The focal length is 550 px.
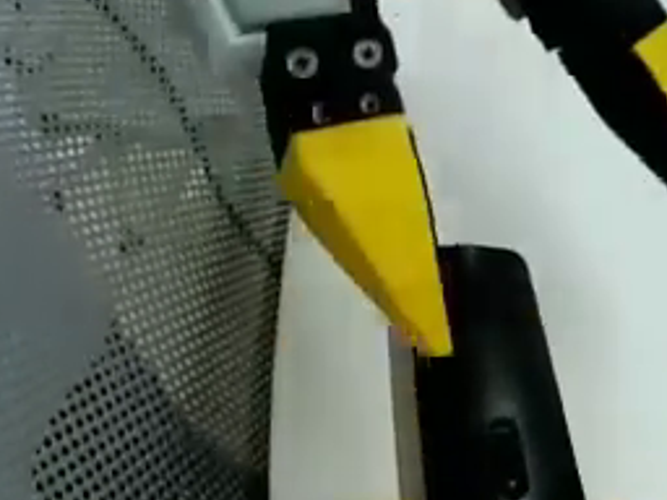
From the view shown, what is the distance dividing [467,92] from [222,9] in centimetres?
16.7

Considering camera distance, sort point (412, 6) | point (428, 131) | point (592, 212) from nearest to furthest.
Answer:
point (592, 212) < point (428, 131) < point (412, 6)

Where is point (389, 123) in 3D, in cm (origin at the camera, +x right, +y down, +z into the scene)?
(0.9, -2.2, 9.4)

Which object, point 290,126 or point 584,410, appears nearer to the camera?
point 290,126

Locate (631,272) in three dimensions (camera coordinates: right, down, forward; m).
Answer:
(0.096, 0.008, 0.159)

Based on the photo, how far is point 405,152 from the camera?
9.4 centimetres

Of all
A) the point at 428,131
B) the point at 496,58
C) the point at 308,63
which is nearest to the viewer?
the point at 308,63

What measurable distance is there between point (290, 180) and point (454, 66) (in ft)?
0.597

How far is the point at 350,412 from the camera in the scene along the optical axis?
0.148 meters

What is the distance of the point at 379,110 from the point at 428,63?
17.8 centimetres

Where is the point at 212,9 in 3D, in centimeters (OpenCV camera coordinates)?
(-2.5, -4.3, 9.3)

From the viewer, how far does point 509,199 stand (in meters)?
0.189

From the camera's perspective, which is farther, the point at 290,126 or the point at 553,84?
the point at 553,84

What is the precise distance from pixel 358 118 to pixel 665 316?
0.390 ft

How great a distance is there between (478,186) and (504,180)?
0.033ft

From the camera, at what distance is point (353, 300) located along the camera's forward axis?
17.2cm

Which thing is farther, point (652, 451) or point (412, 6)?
point (412, 6)

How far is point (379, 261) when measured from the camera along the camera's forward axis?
0.096 meters

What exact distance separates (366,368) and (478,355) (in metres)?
0.041

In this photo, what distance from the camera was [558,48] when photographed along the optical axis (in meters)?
0.110

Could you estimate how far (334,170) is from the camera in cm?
9.4

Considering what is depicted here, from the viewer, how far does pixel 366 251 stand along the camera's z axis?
0.095 m

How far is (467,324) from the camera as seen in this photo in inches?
5.13
